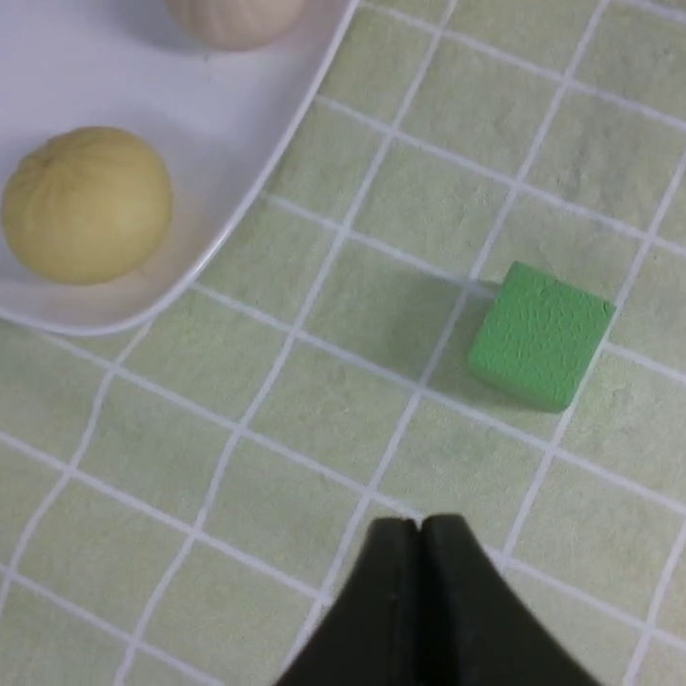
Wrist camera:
By my estimate, the yellow bun is 271 mm from the camera.
Edge to edge, the yellow bun spans 55 mm.
